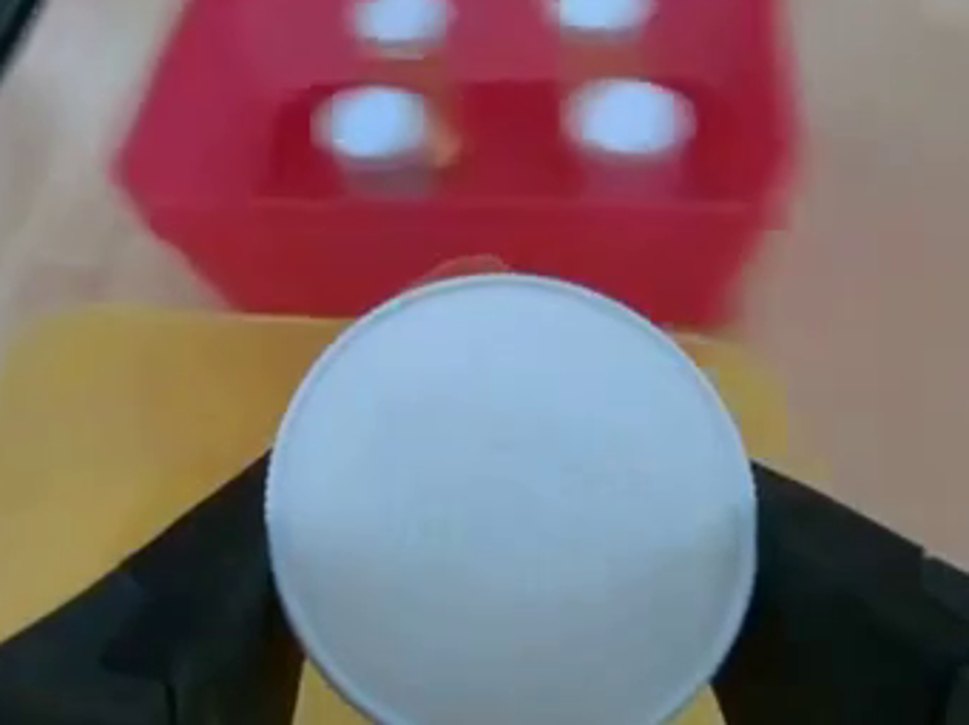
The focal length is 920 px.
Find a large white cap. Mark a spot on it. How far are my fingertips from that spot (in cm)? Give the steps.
Where the fingertips would meet: pixel (507, 485), depth ≈ 10.9 cm
Large white cap: pixel (510, 516), depth ≈ 8.2 cm
Ahead = object depth - fingertip depth = 8.2 - 10.9 = -2.7 cm
Right of the fingertips ≈ -0.2 cm
Down from the fingertips ≈ -0.2 cm
Straight-line distance = √(ahead² + right² + down²) = √((-2.7)² + (-0.2)² + (-0.2)²) = 2.7 cm
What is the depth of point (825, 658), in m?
0.074
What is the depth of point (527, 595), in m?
0.080
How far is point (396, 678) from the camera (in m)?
0.078
